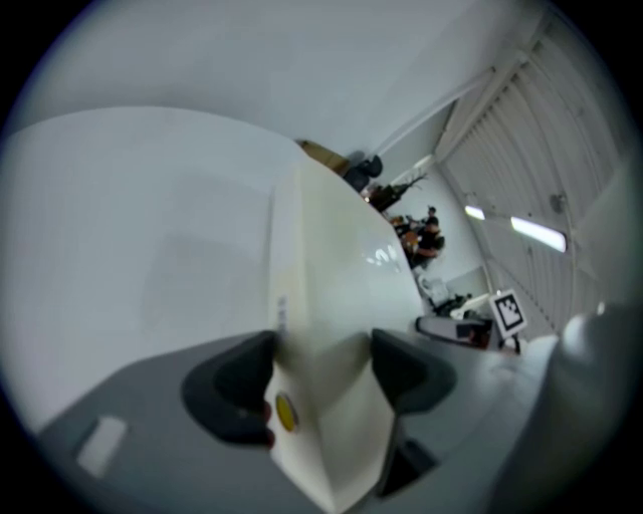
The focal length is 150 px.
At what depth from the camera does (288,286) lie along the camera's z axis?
0.095 m

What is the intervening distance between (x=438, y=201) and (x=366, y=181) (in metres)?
4.098

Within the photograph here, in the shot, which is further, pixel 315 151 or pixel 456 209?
pixel 456 209

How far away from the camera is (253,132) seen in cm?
27.0

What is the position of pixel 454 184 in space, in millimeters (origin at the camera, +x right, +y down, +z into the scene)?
(3926, -2162, 3399)

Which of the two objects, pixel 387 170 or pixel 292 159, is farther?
pixel 387 170

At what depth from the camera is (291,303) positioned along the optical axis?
3.52 inches

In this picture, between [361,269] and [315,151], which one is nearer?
[361,269]

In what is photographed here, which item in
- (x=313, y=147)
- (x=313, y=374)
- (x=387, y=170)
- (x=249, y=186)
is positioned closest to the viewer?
(x=313, y=374)

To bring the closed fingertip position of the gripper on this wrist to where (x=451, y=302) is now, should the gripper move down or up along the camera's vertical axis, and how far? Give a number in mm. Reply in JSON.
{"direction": "down", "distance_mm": 1474}

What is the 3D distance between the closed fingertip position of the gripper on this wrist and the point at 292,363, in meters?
0.044

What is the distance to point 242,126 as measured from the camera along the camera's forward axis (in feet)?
0.827

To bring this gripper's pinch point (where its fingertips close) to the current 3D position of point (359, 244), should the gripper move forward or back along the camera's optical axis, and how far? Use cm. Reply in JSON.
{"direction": "forward", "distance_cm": 2.7}

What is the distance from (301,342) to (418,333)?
0.175 metres

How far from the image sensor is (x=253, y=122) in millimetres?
377

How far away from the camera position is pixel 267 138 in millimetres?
298

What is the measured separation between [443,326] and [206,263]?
276 mm

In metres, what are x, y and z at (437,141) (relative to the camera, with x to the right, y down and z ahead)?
(2.452, -2.479, 2.287)

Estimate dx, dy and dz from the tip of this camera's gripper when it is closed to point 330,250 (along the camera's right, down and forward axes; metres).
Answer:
(-0.003, -0.058, 0.002)

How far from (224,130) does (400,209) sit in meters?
5.106

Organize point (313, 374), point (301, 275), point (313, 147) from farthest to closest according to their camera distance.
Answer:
point (313, 147)
point (301, 275)
point (313, 374)

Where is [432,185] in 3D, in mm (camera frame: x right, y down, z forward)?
(3294, -2149, 3711)

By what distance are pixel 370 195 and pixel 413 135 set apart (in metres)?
1.591

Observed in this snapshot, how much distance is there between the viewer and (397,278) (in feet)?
0.523

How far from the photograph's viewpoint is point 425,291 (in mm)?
4124

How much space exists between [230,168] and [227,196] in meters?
0.062

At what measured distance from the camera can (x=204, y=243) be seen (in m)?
0.122
